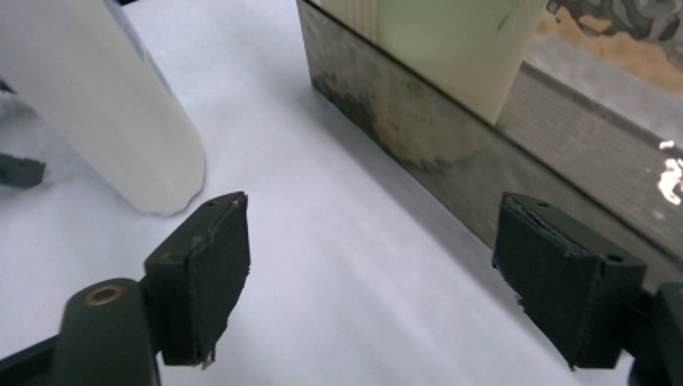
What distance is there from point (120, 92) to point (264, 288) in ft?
0.393

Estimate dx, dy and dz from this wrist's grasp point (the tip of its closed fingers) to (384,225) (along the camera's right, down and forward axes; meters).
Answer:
(0.017, 0.013, 0.096)

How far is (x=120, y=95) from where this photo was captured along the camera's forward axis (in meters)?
0.159

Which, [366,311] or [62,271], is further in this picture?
[62,271]

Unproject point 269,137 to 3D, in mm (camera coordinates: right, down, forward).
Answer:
(-51, -40, 253)

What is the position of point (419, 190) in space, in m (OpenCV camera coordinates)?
(0.049, -0.001, 0.220)

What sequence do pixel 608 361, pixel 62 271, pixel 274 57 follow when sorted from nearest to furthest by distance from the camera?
pixel 608 361 < pixel 62 271 < pixel 274 57

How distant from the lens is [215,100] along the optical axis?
28.0 centimetres

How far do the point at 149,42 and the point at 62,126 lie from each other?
8.44 inches

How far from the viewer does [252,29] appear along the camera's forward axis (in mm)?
332

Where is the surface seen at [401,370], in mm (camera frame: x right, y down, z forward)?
(29, 85, 165)

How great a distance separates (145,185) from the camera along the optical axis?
0.198 meters

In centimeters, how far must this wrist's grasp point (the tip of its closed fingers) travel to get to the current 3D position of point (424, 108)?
8.3

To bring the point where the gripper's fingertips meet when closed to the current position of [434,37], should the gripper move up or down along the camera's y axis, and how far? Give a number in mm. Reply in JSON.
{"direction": "up", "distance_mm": 75}

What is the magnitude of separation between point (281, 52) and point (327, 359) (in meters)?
0.252

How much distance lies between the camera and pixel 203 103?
0.279 m

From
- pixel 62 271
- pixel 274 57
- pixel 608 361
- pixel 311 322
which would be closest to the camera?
pixel 608 361

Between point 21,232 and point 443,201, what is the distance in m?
0.268

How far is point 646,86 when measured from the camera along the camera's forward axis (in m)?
0.220

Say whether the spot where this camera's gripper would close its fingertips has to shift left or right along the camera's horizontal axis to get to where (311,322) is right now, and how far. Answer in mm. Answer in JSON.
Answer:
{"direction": "left", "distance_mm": 24}

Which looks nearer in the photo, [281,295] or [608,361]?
[608,361]

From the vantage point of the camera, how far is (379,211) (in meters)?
0.214

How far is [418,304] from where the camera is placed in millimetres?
182

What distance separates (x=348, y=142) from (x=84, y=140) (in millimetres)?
151

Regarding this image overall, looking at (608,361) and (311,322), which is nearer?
(608,361)

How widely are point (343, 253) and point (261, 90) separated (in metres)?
0.158

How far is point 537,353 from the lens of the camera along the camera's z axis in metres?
0.165
